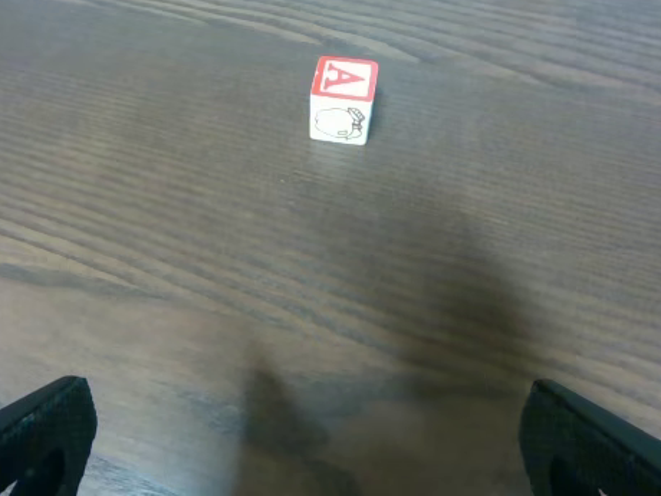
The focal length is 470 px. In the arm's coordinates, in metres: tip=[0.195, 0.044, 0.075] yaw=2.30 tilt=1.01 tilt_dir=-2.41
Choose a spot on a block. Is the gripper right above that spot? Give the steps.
Block: pixel (344, 91)
Going straight down, the gripper lands at: (302, 457)
Offset right in the image ≈ 0.020 m
Offset up in the image ≈ 0.157 m
Image right, in the arm's axes = (cos(yaw), sin(yaw)) = (cos(2.30), sin(2.30)) = (-0.666, 0.746)
Image up, in the arm's axes = (-sin(yaw), cos(yaw)) = (-0.746, -0.666)
Move = offset right × image right + offset up × image up = 0.020 × (-0.666, 0.746) + 0.157 × (-0.746, -0.666) = (-0.130, -0.090) m
Goal = tip + move = (0.195, 0.044) + (-0.130, -0.090) = (0.065, -0.046) m
Distance to move = √((-0.130)² + (-0.090)²) = 0.158 m
Lined up (within 0.02 m)? 0.158 ≥ 0.02, so no
